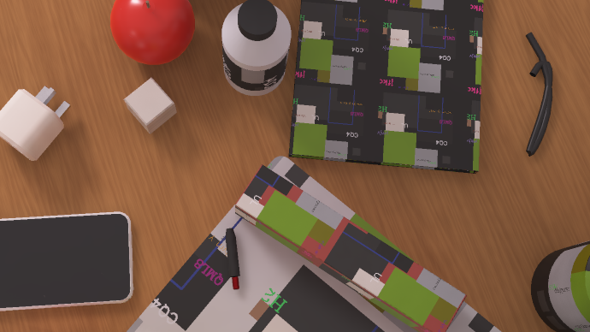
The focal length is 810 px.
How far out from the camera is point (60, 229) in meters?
0.669

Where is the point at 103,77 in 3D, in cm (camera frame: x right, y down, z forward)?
(-17.0, -7.8, 70.9)

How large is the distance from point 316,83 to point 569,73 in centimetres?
23.1

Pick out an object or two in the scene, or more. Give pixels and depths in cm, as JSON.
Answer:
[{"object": "bottle", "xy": [256, 46], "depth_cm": 62.5}, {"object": "phone", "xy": [36, 263], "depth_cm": 66.2}, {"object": "plug", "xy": [30, 121], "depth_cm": 65.0}, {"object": "box", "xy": [350, 253], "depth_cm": 64.3}]

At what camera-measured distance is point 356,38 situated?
72.1cm

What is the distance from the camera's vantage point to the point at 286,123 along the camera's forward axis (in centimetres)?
71.1

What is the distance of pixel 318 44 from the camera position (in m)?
0.718

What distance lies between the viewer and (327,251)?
642mm

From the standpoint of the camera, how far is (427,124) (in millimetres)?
709

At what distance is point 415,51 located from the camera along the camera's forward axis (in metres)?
0.723

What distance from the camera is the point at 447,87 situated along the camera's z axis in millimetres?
717

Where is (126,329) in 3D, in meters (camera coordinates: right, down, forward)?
(-0.140, 0.135, 0.664)
